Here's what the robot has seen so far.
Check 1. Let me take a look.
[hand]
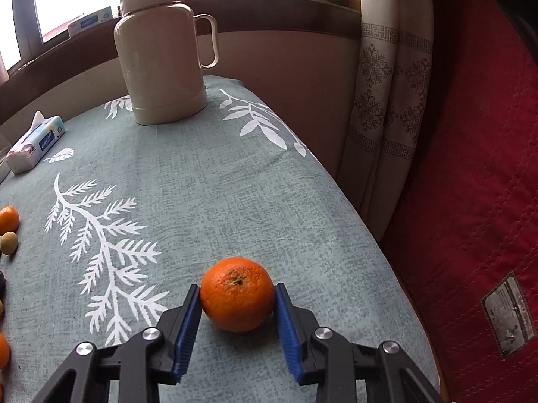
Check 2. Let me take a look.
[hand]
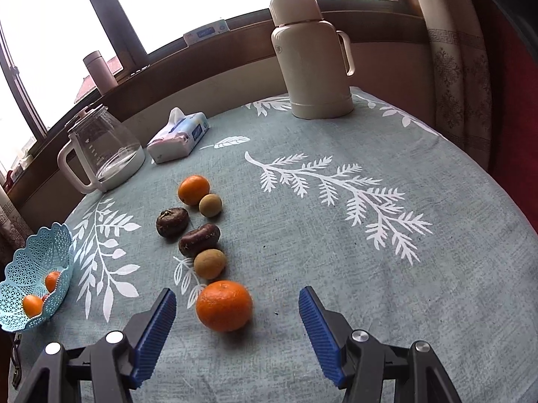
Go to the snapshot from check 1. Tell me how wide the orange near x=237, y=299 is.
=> roughly 3.6 cm
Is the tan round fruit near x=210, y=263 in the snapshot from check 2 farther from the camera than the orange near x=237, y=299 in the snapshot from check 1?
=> yes
